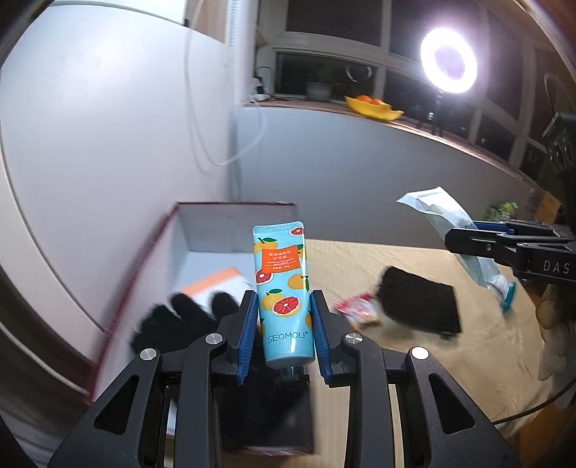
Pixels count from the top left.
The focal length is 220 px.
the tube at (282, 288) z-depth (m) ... 0.12
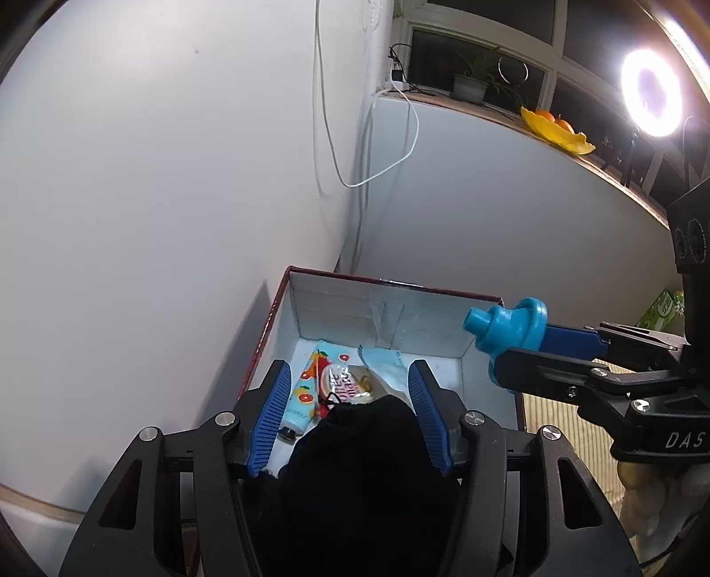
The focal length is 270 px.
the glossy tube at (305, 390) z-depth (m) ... 0.23
